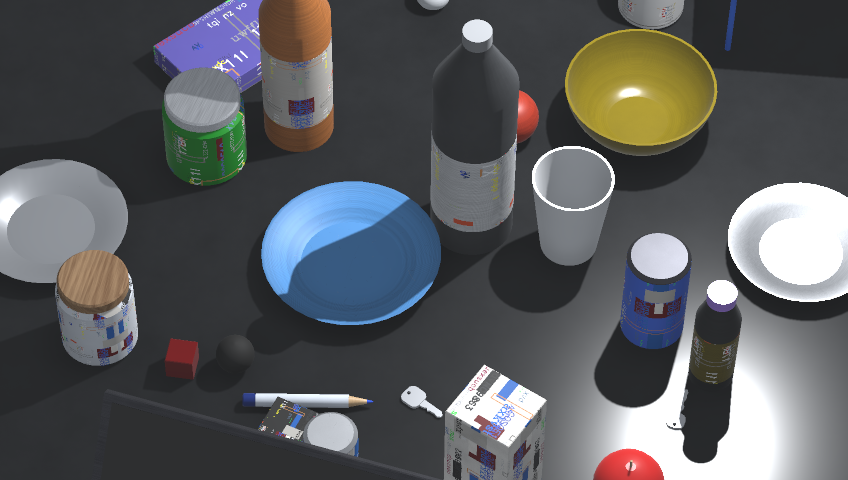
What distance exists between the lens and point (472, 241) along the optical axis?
3213 millimetres

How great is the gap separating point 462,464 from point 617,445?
0.215m

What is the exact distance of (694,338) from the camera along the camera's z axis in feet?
10.114

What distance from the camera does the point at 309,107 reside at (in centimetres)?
325.8

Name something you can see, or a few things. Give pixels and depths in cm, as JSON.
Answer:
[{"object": "bottle", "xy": [474, 144], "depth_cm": 308.3}, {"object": "plate", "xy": [793, 241], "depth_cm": 324.1}]

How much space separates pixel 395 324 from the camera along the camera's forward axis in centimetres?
317.6

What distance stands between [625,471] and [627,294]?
210 mm

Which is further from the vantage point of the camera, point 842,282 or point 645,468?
point 842,282

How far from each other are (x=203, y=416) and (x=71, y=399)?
27.9 cm

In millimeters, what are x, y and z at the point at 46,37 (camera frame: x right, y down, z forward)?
(-423, -227, 3411)

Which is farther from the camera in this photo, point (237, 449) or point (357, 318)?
point (357, 318)

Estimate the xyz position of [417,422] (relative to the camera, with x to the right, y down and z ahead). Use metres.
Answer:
(-0.007, 0.186, 3.103)

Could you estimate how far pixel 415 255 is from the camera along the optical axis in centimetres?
321.8

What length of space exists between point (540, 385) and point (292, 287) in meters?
0.282

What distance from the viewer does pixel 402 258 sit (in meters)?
3.223

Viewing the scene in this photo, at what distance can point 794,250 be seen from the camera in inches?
127.30

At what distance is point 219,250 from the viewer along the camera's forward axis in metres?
3.233
